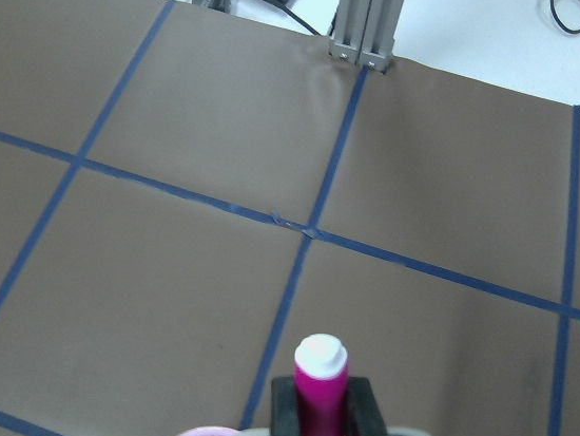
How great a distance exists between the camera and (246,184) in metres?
0.51

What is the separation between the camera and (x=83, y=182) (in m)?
0.50

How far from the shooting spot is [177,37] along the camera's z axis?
603mm

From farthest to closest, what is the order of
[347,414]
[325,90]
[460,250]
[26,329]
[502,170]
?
1. [325,90]
2. [502,170]
3. [460,250]
4. [26,329]
5. [347,414]

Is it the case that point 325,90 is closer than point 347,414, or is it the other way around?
point 347,414

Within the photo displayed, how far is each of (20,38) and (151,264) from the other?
353mm

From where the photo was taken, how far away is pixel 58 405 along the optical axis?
0.40 meters

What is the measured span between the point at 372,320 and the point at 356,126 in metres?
0.22

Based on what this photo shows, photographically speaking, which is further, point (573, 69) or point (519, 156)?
point (573, 69)

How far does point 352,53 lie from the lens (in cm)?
57.4

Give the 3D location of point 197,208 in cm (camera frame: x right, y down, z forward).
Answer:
(-9.3, -0.9, 49.2)

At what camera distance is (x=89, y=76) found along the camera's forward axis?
1.871ft

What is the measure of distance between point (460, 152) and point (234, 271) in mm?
275

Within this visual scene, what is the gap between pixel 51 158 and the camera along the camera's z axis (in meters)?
0.52

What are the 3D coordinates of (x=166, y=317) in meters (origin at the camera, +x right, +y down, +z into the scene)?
(-0.112, 0.089, 0.438)

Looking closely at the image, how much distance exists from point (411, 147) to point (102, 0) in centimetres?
43.2

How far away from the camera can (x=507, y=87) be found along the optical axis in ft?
2.08

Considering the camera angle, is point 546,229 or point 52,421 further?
point 546,229

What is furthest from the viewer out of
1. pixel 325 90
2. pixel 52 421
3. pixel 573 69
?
pixel 573 69

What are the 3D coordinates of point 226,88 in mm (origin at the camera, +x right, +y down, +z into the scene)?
(-73, -149, 567)

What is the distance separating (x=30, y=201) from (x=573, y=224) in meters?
0.55

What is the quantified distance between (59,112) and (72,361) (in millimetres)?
281

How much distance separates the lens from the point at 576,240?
487 millimetres
